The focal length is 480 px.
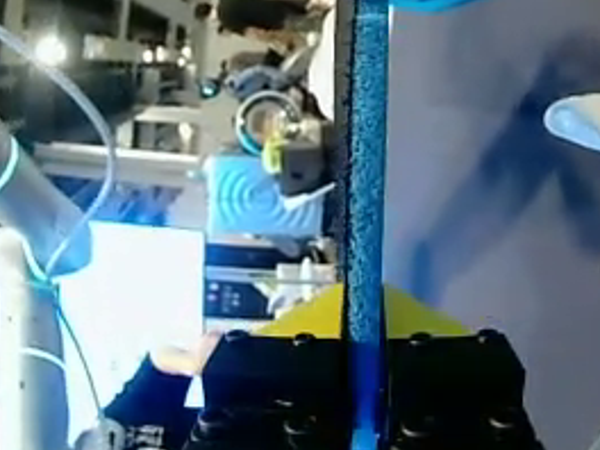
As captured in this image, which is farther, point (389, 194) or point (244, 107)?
point (244, 107)

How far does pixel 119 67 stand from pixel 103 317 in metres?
6.314

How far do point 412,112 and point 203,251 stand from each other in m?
1.422

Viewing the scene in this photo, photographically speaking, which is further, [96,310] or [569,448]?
[96,310]

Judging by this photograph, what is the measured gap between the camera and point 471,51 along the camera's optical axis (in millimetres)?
541

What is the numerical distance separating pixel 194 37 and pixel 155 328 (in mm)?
6316

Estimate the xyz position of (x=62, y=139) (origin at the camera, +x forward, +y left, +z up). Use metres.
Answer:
(6.718, 3.714, 1.112)

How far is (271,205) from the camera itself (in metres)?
3.293

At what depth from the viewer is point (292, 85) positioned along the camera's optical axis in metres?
3.457

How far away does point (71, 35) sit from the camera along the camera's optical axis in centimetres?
651.4

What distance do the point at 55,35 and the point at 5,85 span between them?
1.240 meters

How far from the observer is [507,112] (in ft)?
1.520

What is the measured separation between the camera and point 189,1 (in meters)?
7.031

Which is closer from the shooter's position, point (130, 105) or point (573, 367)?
point (573, 367)

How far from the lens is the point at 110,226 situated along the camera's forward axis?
1911mm

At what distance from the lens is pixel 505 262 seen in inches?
18.64

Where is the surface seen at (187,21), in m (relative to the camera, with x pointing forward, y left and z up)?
(7.152, 1.918, 3.205)

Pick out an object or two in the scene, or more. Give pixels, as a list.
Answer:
- insole [364,121]
